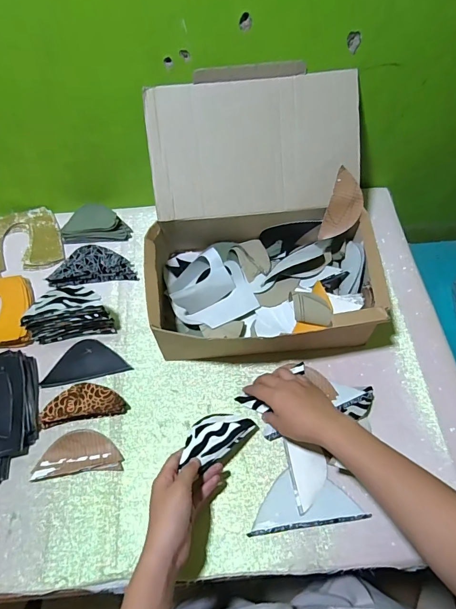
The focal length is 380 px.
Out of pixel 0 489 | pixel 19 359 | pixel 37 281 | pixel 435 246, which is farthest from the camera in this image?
pixel 435 246

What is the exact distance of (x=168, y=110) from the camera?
1.800 ft

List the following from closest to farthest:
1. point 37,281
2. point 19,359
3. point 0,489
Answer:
point 0,489 < point 19,359 < point 37,281

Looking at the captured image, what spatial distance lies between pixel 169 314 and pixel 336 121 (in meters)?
0.385

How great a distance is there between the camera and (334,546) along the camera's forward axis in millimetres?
460

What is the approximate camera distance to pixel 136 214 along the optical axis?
72.9 cm

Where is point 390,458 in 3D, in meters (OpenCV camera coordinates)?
(0.166, 0.156, 0.385)

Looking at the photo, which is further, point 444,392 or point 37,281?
point 37,281

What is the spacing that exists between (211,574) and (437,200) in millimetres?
747

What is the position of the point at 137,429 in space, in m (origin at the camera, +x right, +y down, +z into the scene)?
(-0.128, 0.177, 0.539)

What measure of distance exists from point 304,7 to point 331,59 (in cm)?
7.9

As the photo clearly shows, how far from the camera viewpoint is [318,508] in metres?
0.477

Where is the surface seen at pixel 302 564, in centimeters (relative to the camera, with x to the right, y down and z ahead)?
(8.8, 30.9, 45.2)

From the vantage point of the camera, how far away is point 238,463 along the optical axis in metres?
0.511

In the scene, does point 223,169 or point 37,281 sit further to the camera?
point 37,281

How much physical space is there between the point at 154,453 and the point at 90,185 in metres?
0.466

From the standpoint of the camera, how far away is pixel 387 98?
0.579 meters

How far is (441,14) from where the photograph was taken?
1.620ft

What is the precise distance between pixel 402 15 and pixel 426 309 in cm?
40.7

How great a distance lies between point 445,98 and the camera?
1.970ft

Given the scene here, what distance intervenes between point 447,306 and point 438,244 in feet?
0.479

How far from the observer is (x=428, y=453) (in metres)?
0.496

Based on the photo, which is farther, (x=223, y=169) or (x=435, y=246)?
(x=435, y=246)
